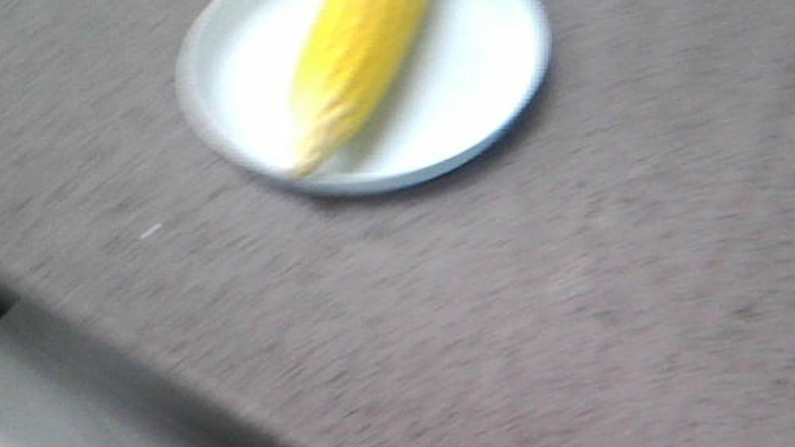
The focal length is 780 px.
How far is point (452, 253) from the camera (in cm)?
36.4
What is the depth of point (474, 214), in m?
0.377
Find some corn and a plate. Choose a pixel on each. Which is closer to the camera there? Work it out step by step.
Corn: pixel (374, 5), depth: about 38.5 cm
Plate: pixel (476, 61), depth: about 43.1 cm
Comparison: 38.5 < 43.1
Answer: corn
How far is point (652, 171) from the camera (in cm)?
39.2
